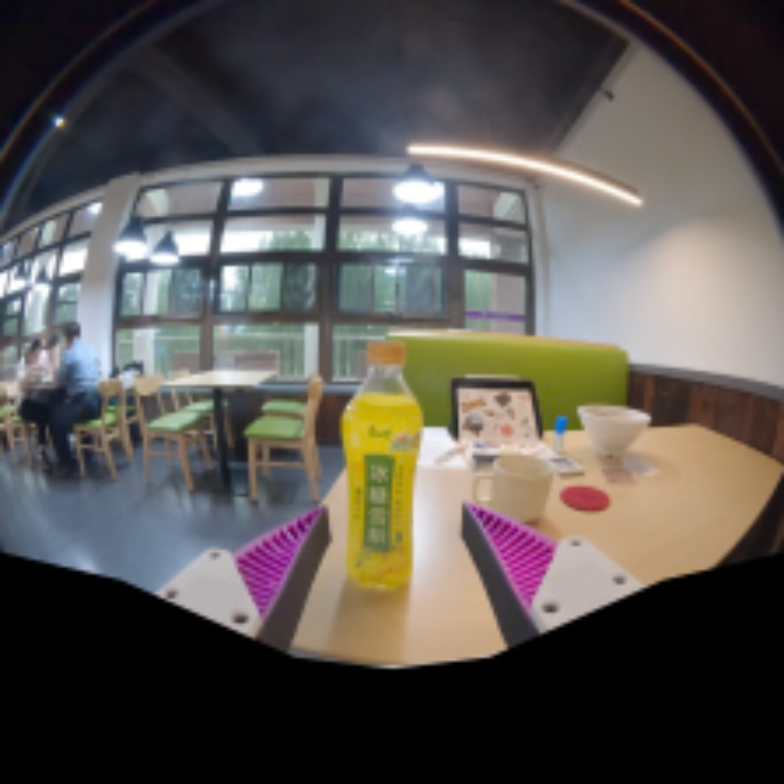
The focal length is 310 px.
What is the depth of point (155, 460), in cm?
218.5
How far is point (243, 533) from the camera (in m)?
1.450
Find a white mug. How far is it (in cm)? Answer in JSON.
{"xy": [519, 484], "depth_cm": 35.5}
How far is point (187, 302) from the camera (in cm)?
285.7
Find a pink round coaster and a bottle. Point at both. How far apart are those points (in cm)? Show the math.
Pink round coaster: at (586, 498), depth ≈ 40.6 cm
Bottle: at (383, 421), depth ≈ 21.5 cm
Gap in the image plane ≈ 35.9 cm
Depth gap = 40.6 - 21.5 = 19.1 cm
Total distance = √(gap in the image plane² + depth gap²) = √(35.9² + 19.1²) = 40.7 cm
